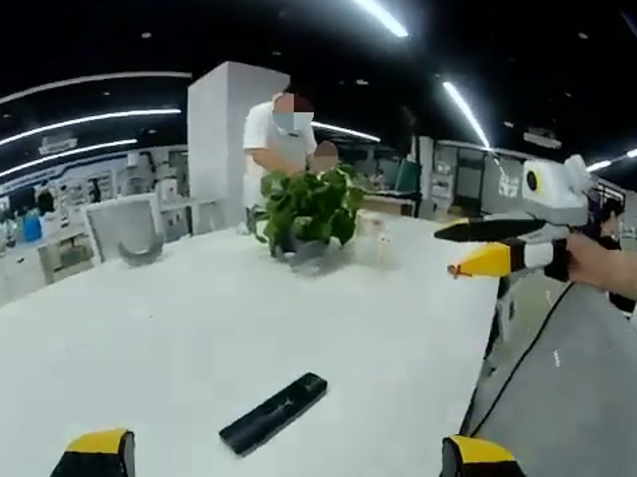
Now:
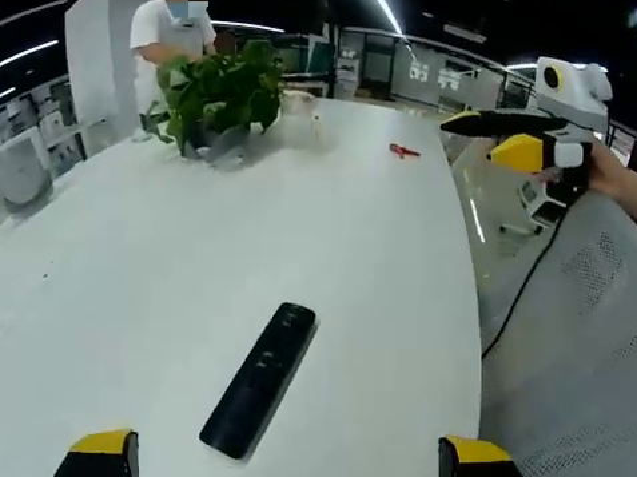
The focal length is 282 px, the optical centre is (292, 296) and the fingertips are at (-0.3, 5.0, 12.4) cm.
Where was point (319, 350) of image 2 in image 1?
[323, 408]
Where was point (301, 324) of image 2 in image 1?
[315, 388]
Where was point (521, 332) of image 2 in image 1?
[508, 415]
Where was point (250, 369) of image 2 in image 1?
[271, 404]
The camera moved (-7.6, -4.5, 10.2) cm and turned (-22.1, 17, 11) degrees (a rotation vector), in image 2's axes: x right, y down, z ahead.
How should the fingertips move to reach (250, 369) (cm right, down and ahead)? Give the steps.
Match in image 1: (271, 404)
Lens distortion: too large to triangulate
Estimated depth: about 22.7 cm
Right of the camera: about -3.5 cm
Down from the camera: about 6.0 cm
From the fingertips = (right, down, depth) - fingertips = (-3.5, 6.0, 22.7) - (-0.3, 5.0, 12.4) = (-3.2, 1.0, 10.3) cm
Between the fingers? no
